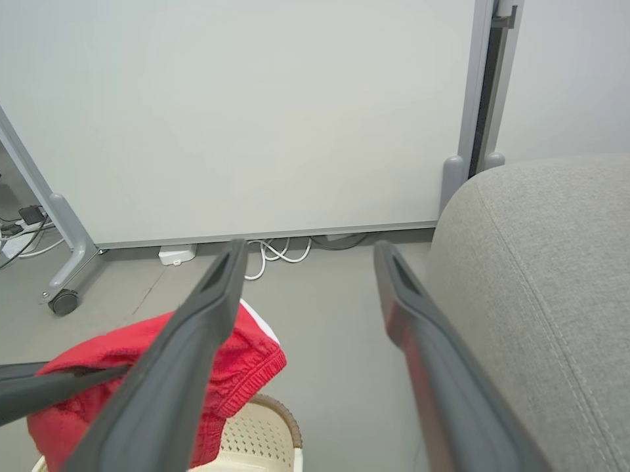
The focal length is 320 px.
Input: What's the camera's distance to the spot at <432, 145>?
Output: About 25.4 inches from the camera.
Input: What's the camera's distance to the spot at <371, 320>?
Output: About 25.5 inches from the camera.
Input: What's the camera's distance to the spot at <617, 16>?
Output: About 19.0 inches from the camera.
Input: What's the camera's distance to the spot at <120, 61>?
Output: About 22.9 inches from the camera.
